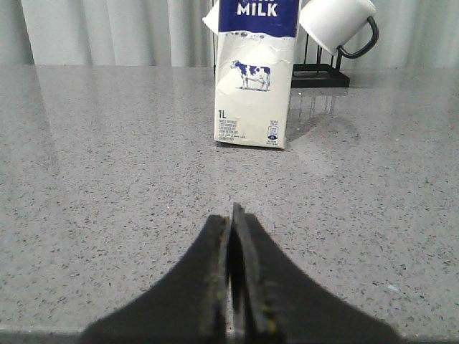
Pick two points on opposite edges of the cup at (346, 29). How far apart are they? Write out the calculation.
Real size ≈ 10.6 cm
Opposite edges: (305, 29), (377, 29)
Size in pixels = 377 - 305 = 72 px
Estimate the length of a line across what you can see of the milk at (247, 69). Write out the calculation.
Real size ≈ 7.0 cm
Opposite edges: (217, 67), (291, 74)
Size in pixels = √((291 - 217)² + (74 - 67)²) = 74 px
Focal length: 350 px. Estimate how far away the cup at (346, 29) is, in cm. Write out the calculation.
Distance from the camera = focal length · real size / size in pixels = 350 · 10.6 / 72 = 51.5 cm
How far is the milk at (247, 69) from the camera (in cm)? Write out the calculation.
Distance from the camera = focal length · real size / size in pixels = 350 · 7.0 / 74 = 33.1 cm
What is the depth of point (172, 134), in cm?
40.2
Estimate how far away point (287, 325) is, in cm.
5.9
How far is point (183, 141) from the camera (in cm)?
38.3
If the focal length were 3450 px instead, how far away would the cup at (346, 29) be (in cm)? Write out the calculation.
Distance from the camera = focal length · real size / size in pixels = 3450 · 10.6 / 72 = 507.9 cm
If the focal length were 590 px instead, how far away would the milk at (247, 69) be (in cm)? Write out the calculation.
Distance from the camera = focal length · real size / size in pixels = 590 · 7.0 / 74 = 55.8 cm
